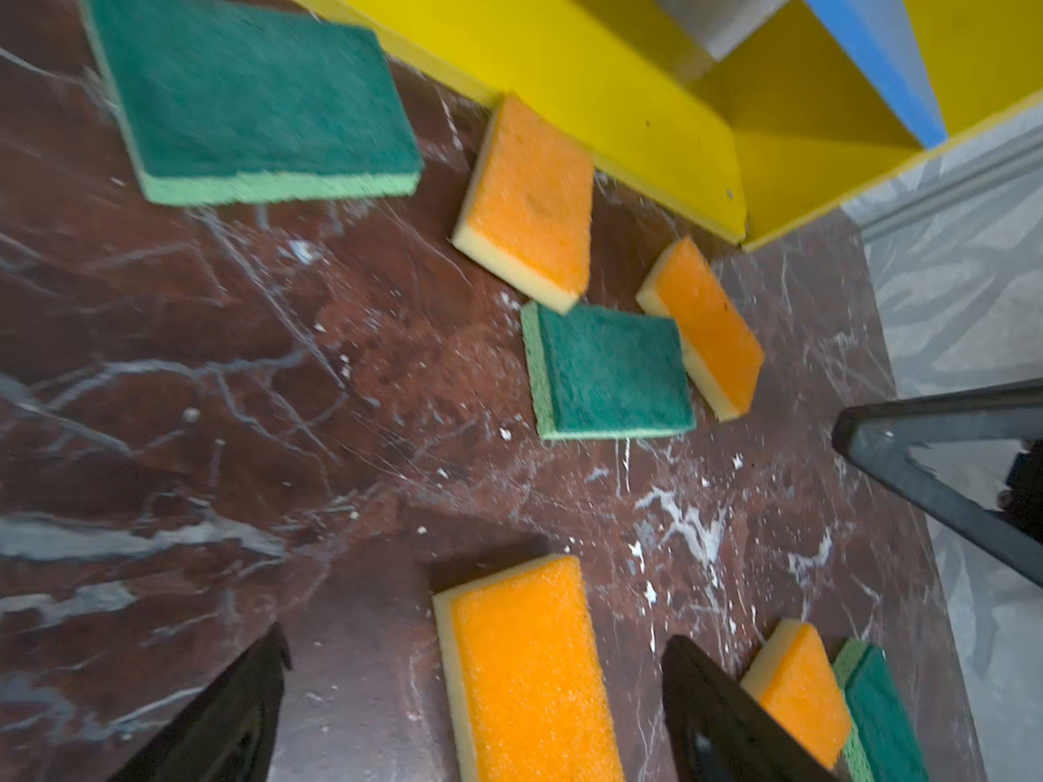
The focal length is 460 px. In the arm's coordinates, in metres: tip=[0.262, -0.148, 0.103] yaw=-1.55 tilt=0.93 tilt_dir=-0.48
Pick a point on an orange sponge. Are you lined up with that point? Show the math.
Orange sponge: at (521, 666)
Where the gripper would land if lowered vertically: (326, 620)
Gap right in the image: about 0.077 m
Gap up in the image: about -0.020 m
Image right, in the arm's axes = (cos(yaw), sin(yaw)) = (cos(-1.55), sin(-1.55)) = (0.021, -1.000)
Image up, in the arm's axes = (-sin(yaw), cos(yaw)) = (1.000, 0.021)
Move = gap right * image right + gap up * image up = 0.077 * (0.021, -1.000) + (-0.020) * (1.000, 0.021) = (-0.018, -0.077) m
Target = tip + move = (0.262, -0.148) + (-0.018, -0.077) = (0.244, -0.225) m
Distance to move = sqrt((-0.018)^2 + (-0.077)^2) = 0.079 m
Lined up (within 0.02 m)? 0.079 >= 0.02, so no
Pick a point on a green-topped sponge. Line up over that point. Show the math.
Green-topped sponge: at (882, 753)
Where the gripper would land if lowered vertically: (326, 620)
Gap right in the image: about 0.402 m
Gap up in the image: about -0.105 m
Image right, in the arm's axes = (cos(yaw), sin(yaw)) = (cos(-1.55), sin(-1.55)) = (0.021, -1.000)
Image up, in the arm's axes = (-sin(yaw), cos(yaw)) = (1.000, 0.021)
Move = gap right * image right + gap up * image up = 0.402 * (0.021, -1.000) + (-0.105) * (1.000, 0.021) = (-0.097, -0.404) m
Target = tip + move = (0.262, -0.148) + (-0.097, -0.404) = (0.165, -0.552) m
Distance to move = sqrt((-0.097)^2 + (-0.404)^2) = 0.415 m
Lined up before the move (within 0.02 m)? 0.415 >= 0.02, so no
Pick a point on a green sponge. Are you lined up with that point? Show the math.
Green sponge: at (259, 105)
Where the gripper would land if lowered vertically: (326, 620)
Gap right in the image: about -0.050 m
Gap up in the image: about 0.185 m
Image right, in the arm's axes = (cos(yaw), sin(yaw)) = (cos(-1.55), sin(-1.55)) = (0.021, -1.000)
Image up, in the arm's axes = (-sin(yaw), cos(yaw)) = (1.000, 0.021)
Move = gap right * image right + gap up * image up = -0.050 * (0.021, -1.000) + 0.185 * (1.000, 0.021) = (0.184, 0.054) m
Target = tip + move = (0.262, -0.148) + (0.184, 0.054) = (0.446, -0.094) m
Distance to move = sqrt(0.184^2 + 0.054^2) = 0.192 m
Lined up (within 0.02 m)? 0.192 >= 0.02, so no
